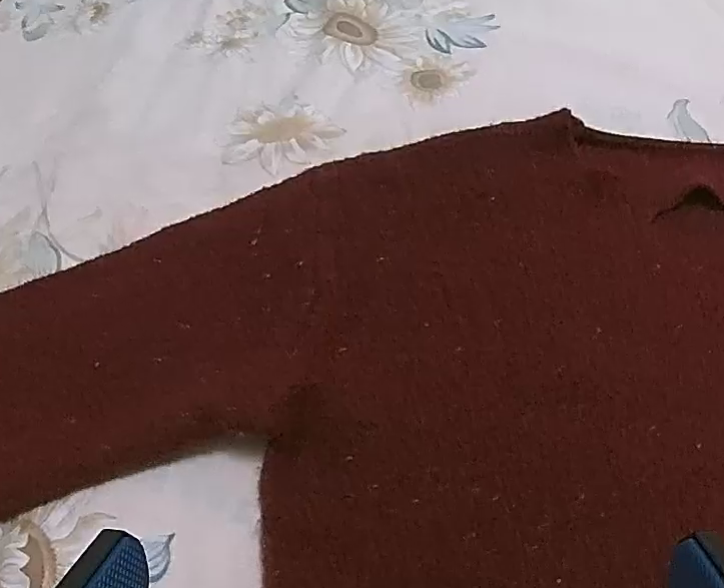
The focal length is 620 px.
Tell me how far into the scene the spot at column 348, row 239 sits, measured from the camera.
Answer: The camera is 339 millimeters from the spot at column 348, row 239.
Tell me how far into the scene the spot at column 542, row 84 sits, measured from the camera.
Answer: The camera is 421 millimeters from the spot at column 542, row 84.
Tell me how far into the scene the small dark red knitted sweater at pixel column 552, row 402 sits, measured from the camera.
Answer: The camera is 269 millimeters from the small dark red knitted sweater at pixel column 552, row 402.
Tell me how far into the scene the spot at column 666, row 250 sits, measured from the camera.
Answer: The camera is 310 millimeters from the spot at column 666, row 250.
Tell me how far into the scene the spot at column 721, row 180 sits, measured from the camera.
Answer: The camera is 335 millimeters from the spot at column 721, row 180.
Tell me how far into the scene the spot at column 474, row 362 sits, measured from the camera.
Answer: The camera is 287 millimeters from the spot at column 474, row 362.
